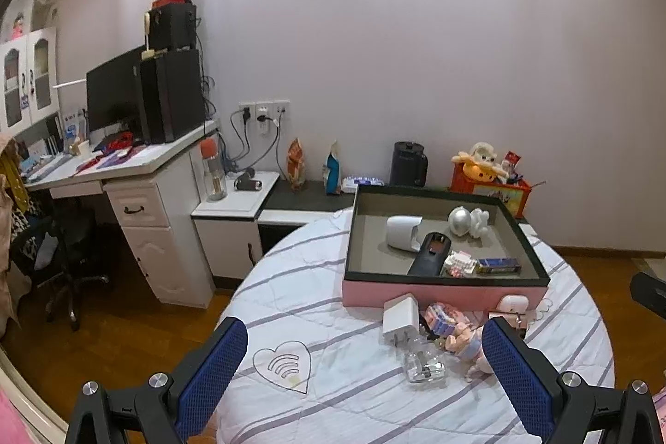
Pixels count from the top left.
Operator: Before I pick it up, is the white cup wider than 0.02 meters?
Robot: Yes
Operator: Say which is more distant from the camera: the white desk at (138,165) or the white cup.
Robot: The white desk
Operator: Checking: how far is the black remote at (428,255) from the white cup at (402,232)? In meters, please.
Robot: 0.052 meters
Operator: At what distance from the camera does the white charger appear? In meters, please.
Robot: 0.309 meters
Operator: Which is closest to the camera between the black remote and the pink box?
Robot: The pink box
